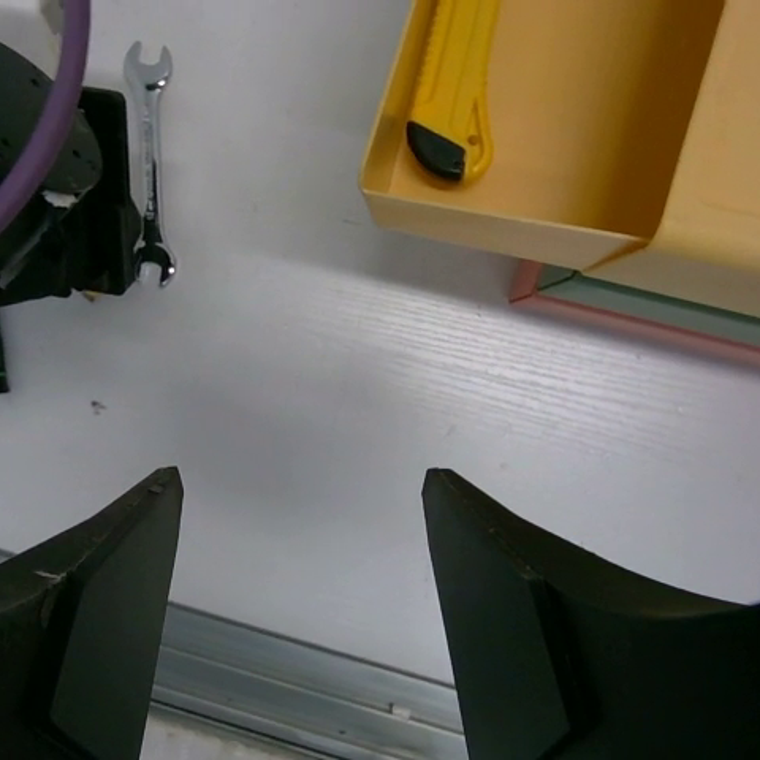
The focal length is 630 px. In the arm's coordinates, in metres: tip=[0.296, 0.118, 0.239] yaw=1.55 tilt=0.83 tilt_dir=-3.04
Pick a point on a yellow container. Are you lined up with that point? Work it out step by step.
Yellow container: at (646, 170)
Going straight down, the gripper lands at: (353, 412)
Error right in the picture ≈ 0.107 m
Error up in the picture ≈ 0.092 m
Picture right, in the arm's axes = (cos(yaw), sin(yaw)) = (cos(1.55), sin(1.55)) = (0.021, 1.000)
Picture up, in the arm's axes = (-sin(yaw), cos(yaw)) = (-1.000, 0.021)
Move = error right × picture right + error up × picture up = 0.107 × (0.021, 1.000) + 0.092 × (-1.000, 0.021) = (-0.090, 0.109) m
Target = tip + move = (0.296, 0.118) + (-0.090, 0.109) = (0.206, 0.227) m
Length of the move = √((-0.090)² + 0.109²) = 0.141 m
Lined up (within 0.02 m)? 0.141 ≥ 0.02, so no
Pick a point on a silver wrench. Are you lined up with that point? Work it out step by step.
Silver wrench: at (148, 79)
Going straight down, the gripper lands at: (353, 412)
Error right in the picture ≈ -0.132 m
Error up in the picture ≈ 0.216 m
Picture right, in the arm's axes = (cos(yaw), sin(yaw)) = (cos(1.55), sin(1.55)) = (0.021, 1.000)
Picture up, in the arm's axes = (-sin(yaw), cos(yaw)) = (-1.000, 0.021)
Move = error right × picture right + error up × picture up = -0.132 × (0.021, 1.000) + 0.216 × (-1.000, 0.021) = (-0.219, -0.127) m
Target = tip + move = (0.296, 0.118) + (-0.219, -0.127) = (0.077, -0.009) m
Length of the move = √((-0.219)² + (-0.127)²) = 0.253 m
Lined up (within 0.02 m)? 0.253 ≥ 0.02, so no
